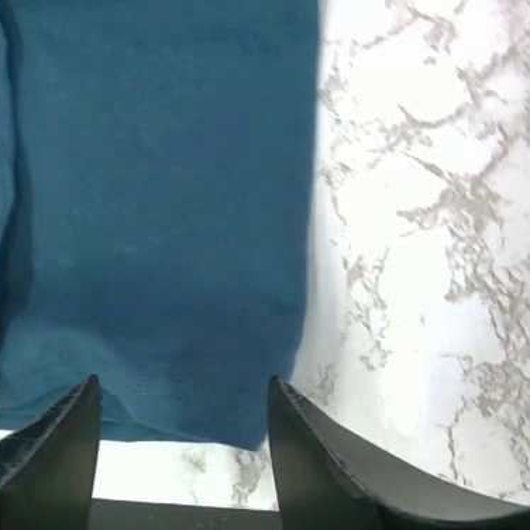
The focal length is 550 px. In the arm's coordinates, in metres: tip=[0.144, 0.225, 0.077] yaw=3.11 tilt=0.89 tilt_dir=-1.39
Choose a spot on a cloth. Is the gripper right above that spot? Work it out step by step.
Cloth: pixel (54, 174)
Going straight down, the gripper lands at: (223, 373)
Gap right in the image: about -0.069 m
Gap up in the image: about 0.079 m
Image right, in the arm's axes = (cos(yaw), sin(yaw)) = (cos(3.11), sin(3.11)) = (-1.000, 0.032)
Image up, in the arm's axes = (-sin(yaw), cos(yaw)) = (-0.032, -1.000)
Move = gap right * image right + gap up * image up = -0.069 * (-1.000, 0.032) + 0.079 * (-0.032, -1.000) = (0.066, -0.081) m
Goal = tip + move = (0.144, 0.225) + (0.066, -0.081) = (0.210, 0.144) m
Length of the move = sqrt(0.066^2 + (-0.081)^2) = 0.104 m
Lined up (within 0.02 m)? 0.104 >= 0.02, so no
